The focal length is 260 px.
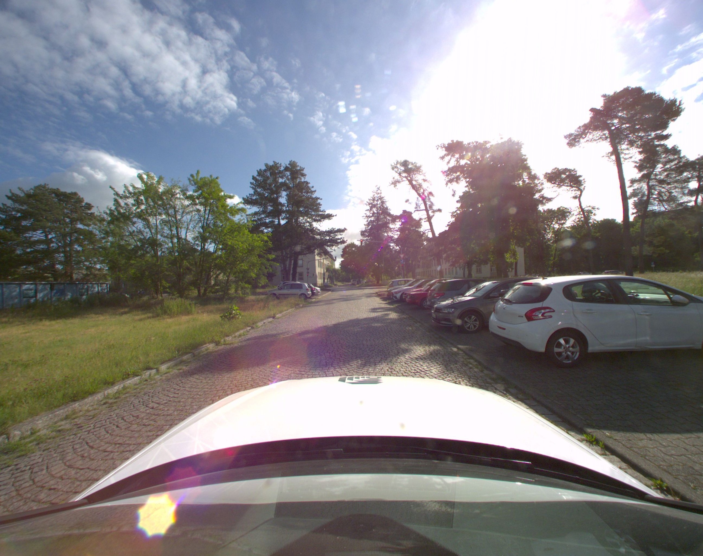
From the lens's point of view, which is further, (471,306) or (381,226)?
(381,226)

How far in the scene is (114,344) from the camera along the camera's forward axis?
678cm

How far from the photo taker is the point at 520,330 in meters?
4.65

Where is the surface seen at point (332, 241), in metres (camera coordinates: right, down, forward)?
(-3.72, -5.48, 41.57)

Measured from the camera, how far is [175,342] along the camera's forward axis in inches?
252

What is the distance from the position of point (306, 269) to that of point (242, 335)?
6386cm

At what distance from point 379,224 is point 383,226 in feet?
3.34

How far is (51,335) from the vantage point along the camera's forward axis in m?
8.81

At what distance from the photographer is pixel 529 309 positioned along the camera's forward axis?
15.3 feet

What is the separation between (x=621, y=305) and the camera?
4.40 meters

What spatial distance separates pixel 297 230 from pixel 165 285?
1993 cm

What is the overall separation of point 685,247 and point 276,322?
385ft

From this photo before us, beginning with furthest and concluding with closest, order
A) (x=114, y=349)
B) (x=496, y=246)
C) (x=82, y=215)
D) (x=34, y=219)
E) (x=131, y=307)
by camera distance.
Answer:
(x=82, y=215)
(x=34, y=219)
(x=496, y=246)
(x=131, y=307)
(x=114, y=349)

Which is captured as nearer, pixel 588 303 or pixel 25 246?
pixel 588 303

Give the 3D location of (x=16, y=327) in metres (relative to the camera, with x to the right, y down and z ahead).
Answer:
(-13.55, 2.02, 10.48)

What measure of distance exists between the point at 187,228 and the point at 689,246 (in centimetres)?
12140

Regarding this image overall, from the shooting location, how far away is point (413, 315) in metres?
11.1

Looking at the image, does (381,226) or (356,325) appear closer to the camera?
(356,325)

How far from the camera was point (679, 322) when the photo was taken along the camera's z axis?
4.37m

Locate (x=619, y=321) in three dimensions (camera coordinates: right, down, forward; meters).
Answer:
(4.36, 0.75, 4.37)

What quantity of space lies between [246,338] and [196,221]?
21024mm

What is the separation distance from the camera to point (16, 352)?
6357 mm

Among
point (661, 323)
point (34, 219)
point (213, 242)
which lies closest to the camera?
point (661, 323)
